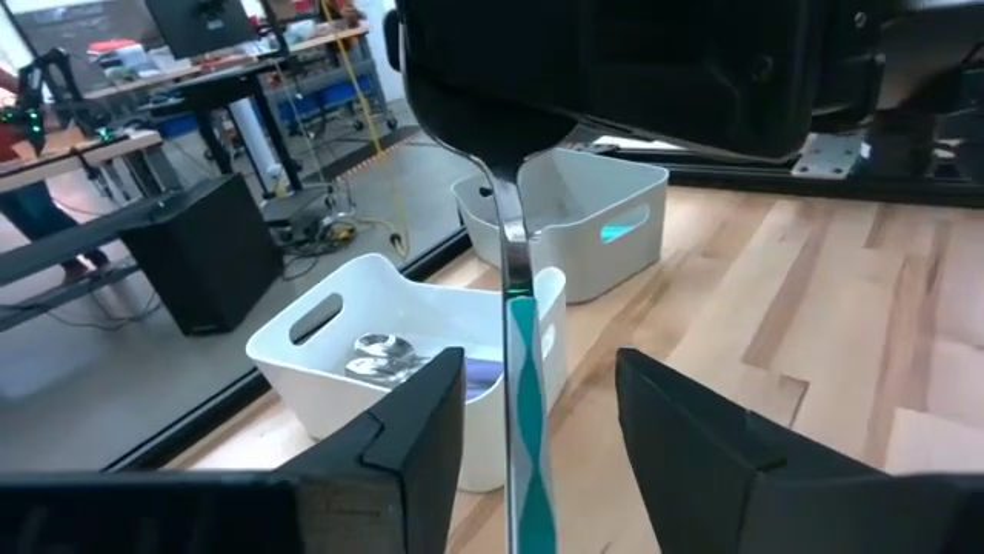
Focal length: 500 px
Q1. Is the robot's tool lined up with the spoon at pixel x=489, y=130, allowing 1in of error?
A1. no

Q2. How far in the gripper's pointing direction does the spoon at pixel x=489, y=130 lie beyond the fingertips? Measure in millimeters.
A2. 29

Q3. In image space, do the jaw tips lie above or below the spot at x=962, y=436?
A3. above

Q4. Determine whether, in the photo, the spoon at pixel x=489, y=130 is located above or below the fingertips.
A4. above

